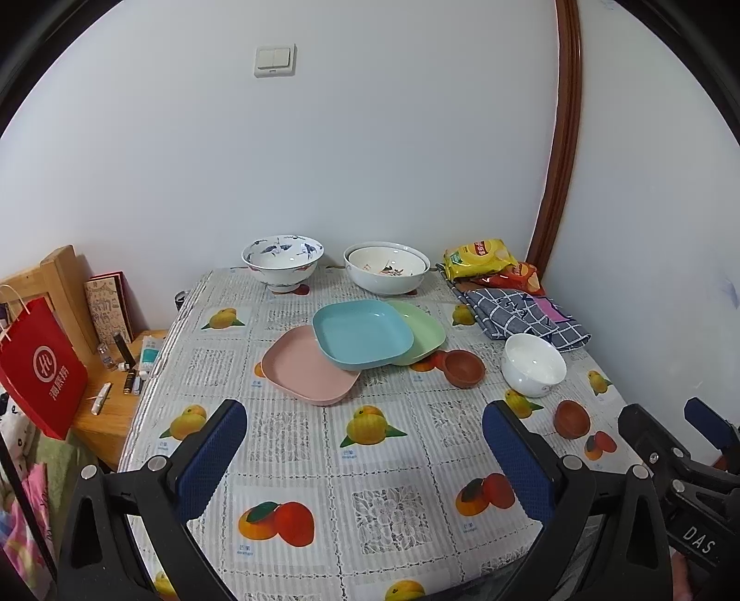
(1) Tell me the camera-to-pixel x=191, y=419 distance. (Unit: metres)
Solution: 0.318 m
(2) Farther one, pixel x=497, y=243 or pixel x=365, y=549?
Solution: Pixel x=497, y=243
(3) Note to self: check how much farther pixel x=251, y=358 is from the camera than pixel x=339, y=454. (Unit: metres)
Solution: 0.111 m
